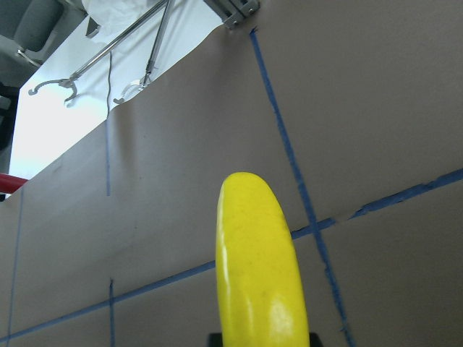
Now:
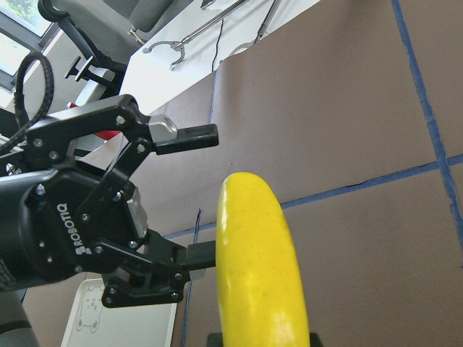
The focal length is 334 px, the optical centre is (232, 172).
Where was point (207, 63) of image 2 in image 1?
[102, 99]
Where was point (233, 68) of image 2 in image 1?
[123, 118]
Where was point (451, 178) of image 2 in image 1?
[322, 242]
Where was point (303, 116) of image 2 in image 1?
[194, 175]
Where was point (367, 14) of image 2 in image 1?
[237, 67]
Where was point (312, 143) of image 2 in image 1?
[206, 205]
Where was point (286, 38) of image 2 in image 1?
[169, 88]
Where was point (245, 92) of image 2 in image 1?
[138, 147]
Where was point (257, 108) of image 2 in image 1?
[152, 165]
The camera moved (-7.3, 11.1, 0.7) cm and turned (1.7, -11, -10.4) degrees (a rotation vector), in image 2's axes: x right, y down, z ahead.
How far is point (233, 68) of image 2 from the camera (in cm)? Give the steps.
Match in image 1: (123, 118)
Lens distortion: small
With the camera's turn undone = (123, 118) rotated by (-1.7, 11, 10.4) degrees = (201, 118)
Shift in y = 118 − 68 = 50 px
Pixels from centre = 118 − 172 = -54 px
Depth = (focal length × move down − pixels from centre × move ahead) ÷ shift = (334 × 11.1 − (-54) × 0.7) ÷ 50 = (3707.4 − (-37.8)) ÷ 50 = 3745.2 ÷ 50 = 74.9 cm
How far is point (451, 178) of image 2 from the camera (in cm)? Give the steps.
Match in image 1: (322, 242)
Lens distortion: small
With the camera's turn undone = (322, 242) rotated by (-1.7, 11, 10.4) degrees = (379, 280)
Shift in y = 280 − 178 = 102 px
Pixels from centre = 280 − 172 = 108 px
Depth = (focal length × move down − pixels from centre × move ahead) ÷ shift = (334 × 11.1 − 108 × 0.7) ÷ 102 = (3707.4 − 75.6) ÷ 102 = 3631.8 ÷ 102 = 35.6 cm
